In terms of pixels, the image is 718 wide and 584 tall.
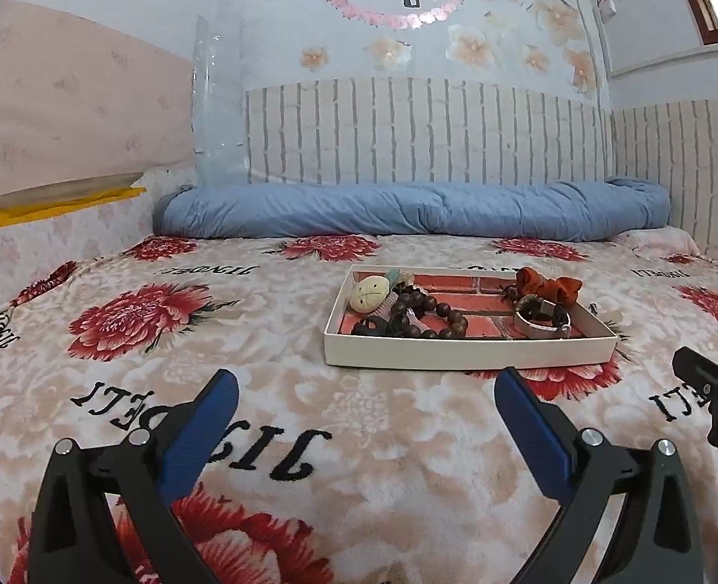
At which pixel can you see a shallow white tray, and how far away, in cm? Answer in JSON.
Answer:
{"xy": [466, 354], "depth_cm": 28.1}

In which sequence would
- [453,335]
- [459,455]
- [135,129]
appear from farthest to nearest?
1. [135,129]
2. [453,335]
3. [459,455]

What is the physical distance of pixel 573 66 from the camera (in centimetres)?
96.7

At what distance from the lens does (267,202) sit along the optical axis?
0.92m

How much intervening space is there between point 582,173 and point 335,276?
1.41 metres

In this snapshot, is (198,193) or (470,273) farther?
(198,193)

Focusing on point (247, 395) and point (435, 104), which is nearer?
point (247, 395)

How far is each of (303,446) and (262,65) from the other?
4.928 feet

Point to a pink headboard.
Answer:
[61, 109]

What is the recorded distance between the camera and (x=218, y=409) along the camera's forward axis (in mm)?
94

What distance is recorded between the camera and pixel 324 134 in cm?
121.6

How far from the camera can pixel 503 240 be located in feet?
2.85

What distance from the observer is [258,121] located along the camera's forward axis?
1.20 meters

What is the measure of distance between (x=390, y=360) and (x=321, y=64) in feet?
4.41

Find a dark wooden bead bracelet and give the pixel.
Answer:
(435, 316)

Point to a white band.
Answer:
(541, 324)

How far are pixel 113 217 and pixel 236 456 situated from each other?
3.067 ft

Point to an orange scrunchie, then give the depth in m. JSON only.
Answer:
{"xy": [549, 283], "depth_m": 0.354}

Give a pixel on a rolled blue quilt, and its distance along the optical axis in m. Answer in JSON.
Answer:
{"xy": [410, 210], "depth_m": 0.894}

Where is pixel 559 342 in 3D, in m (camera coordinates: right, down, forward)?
(0.202, 0.052, 0.267)

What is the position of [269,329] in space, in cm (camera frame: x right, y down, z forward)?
(-11.0, 4.6, 37.5)

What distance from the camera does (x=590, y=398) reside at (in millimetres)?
226

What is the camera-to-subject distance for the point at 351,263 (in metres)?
0.65
